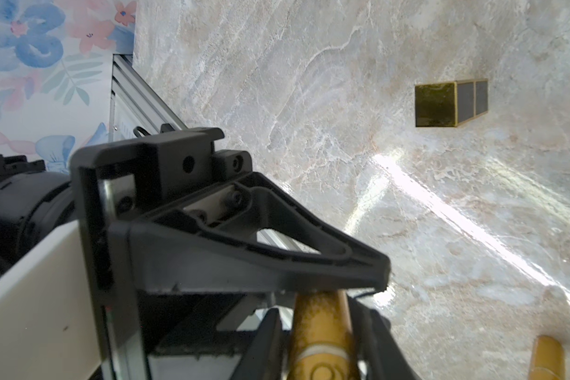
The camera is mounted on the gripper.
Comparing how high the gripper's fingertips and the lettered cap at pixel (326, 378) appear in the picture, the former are higher.
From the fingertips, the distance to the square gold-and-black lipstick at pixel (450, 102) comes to 117 millimeters.
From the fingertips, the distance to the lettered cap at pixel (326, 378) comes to 19 millimeters.
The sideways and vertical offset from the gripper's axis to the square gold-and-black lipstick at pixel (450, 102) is 63 millimeters right and 34 millimeters up.
